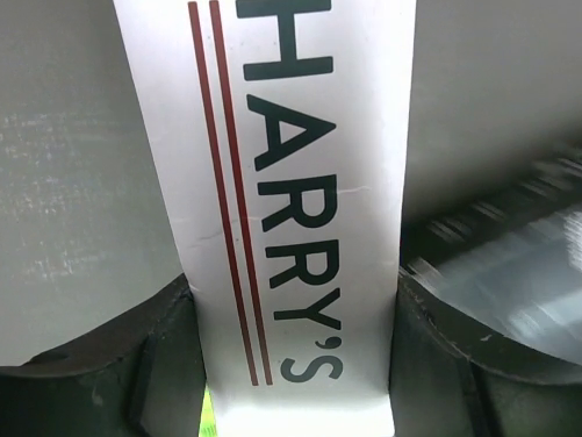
Input: For this image, is the camera closer to the spot at <292, 8> or not, when compared with the spot at <308, 231>? Yes or no?
Output: Yes.
Input: For this image, is the camera closer to the slim white razor box near <288, 157> or not, when compared with the spot at <533, 55>? Yes or no?
Output: Yes.
Input: For this image, is the camera closer to the spot at <412, 21> or not, when compared with the spot at <369, 384>? Yes or no?
Output: Yes.
Input: For this image, is the camera closer to the spot at <241, 314> or not, when compared with the spot at <177, 77>? Yes or no?
Output: No.
